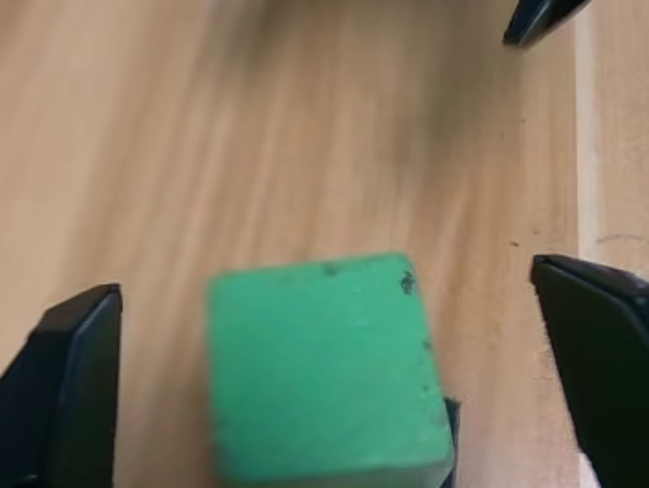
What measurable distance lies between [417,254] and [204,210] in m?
0.07

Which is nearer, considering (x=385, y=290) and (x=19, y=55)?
(x=385, y=290)

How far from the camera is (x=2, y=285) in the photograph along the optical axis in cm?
22.7

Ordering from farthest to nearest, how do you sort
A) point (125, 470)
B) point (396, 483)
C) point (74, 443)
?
point (125, 470) → point (396, 483) → point (74, 443)

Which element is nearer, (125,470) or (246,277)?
(246,277)

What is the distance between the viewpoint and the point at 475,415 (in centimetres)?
20.8

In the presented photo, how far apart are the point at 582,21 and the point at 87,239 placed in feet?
0.65

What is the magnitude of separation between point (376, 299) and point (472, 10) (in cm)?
18.2

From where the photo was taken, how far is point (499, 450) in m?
0.20

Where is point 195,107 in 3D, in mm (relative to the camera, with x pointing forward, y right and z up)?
(265, -48, 50)

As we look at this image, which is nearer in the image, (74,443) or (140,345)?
(74,443)

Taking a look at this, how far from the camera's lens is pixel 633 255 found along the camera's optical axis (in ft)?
0.77

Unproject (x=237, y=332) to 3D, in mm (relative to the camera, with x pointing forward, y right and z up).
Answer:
(138, -17, -17)

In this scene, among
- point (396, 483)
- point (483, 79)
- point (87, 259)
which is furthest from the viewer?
point (483, 79)

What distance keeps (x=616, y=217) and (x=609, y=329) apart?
5.91 inches

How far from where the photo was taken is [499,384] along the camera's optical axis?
0.21 metres

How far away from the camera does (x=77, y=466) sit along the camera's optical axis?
8.3 centimetres

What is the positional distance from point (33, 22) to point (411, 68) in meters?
0.15

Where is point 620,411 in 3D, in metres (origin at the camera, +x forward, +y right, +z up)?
(0.098, 0.038, -0.022)

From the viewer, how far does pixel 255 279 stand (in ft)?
0.47

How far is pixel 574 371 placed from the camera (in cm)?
11.3

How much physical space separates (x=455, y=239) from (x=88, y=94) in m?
0.14

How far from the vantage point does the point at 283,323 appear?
0.14 metres
